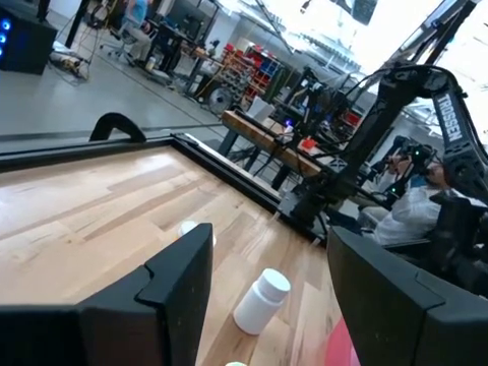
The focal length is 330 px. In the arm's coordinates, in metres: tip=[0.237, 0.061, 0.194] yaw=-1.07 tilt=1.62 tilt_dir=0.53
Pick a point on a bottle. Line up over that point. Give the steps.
Bottle: at (261, 301)
Spot straight below the gripper: below the image
Gap right in the image ≈ 0.093 m
Gap up in the image ≈ 0.212 m
Image right, in the arm's axes = (cos(yaw), sin(yaw)) = (cos(-1.07), sin(-1.07)) = (0.480, -0.877)
Image up, in the arm's axes = (-sin(yaw), cos(yaw)) = (0.877, 0.480)
Move = gap right × image right + gap up × image up = 0.093 × (0.480, -0.877) + 0.212 × (0.877, 0.480) = (0.231, 0.020) m
Target = tip + move = (0.237, 0.061) + (0.231, 0.020) = (0.468, 0.081) m
Distance to move = √(0.231² + 0.020²) = 0.232 m
Lined up to begin with (within 0.02 m)? 0.232 ≥ 0.02, so no
